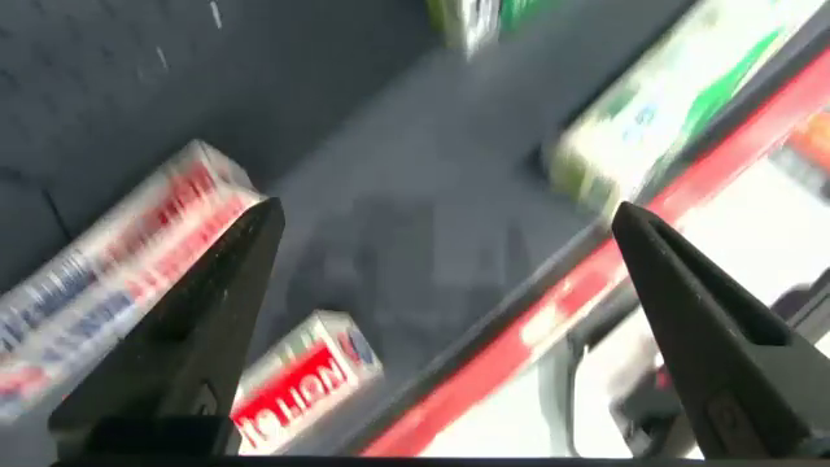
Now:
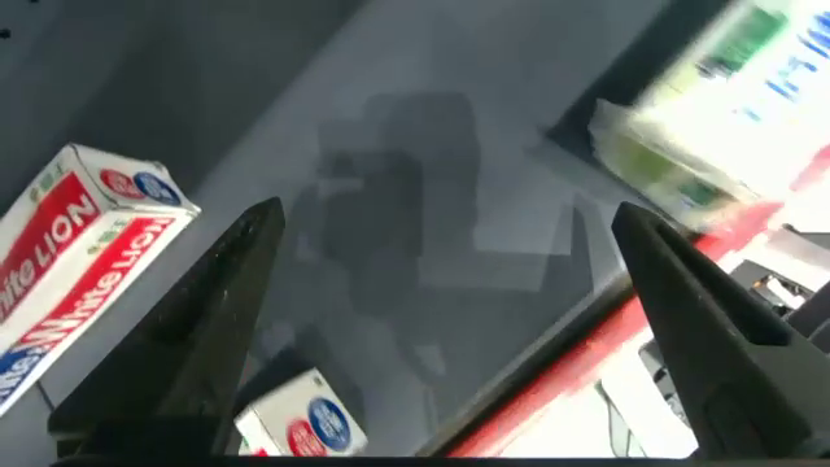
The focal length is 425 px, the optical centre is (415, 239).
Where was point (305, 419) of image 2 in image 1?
[345, 336]
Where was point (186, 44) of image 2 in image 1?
[274, 88]
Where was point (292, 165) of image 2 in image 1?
[343, 173]
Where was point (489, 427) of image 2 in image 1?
[471, 359]
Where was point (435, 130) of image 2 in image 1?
[444, 156]
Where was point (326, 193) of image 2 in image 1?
[366, 193]
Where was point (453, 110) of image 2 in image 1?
[457, 144]
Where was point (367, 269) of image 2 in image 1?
[392, 244]
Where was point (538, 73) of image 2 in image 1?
[513, 125]
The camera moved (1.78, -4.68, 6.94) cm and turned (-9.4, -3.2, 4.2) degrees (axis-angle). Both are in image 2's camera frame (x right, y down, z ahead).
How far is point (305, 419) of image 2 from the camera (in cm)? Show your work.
In image 1: (345, 336)
Lens distortion: small
Without the rotation = (345, 336) rotated by (9.4, 3.2, -4.2) degrees = (375, 268)
Shift in y = 268 − 419 = -151 px
Pixels from centre = 268 − 239 = 29 px
Depth = (focal length × move down − pixels from centre × move ahead) / shift = (425 × (-4.68) − 29 × 6.94) / (-151) = (-1989 − 201.26) / (-151) = -2190.26 / (-151) = 14.5 cm
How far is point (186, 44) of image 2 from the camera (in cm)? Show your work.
In image 1: (274, 88)
Lens distortion: small
Without the rotation = (274, 88) rotated by (9.4, 3.2, -4.2) degrees = (277, 18)
Shift in x = 277 − 186 = 91 px
Pixels from centre = 277 − 415 = -138 px
Depth = (focal length × move right − pixels from centre × move ahead) / shift = (425 × 1.78 − (-138) × 6.94) / 91 = (756.5 − (-957.72)) / 91 = 1714.22 / 91 = 18.8 cm
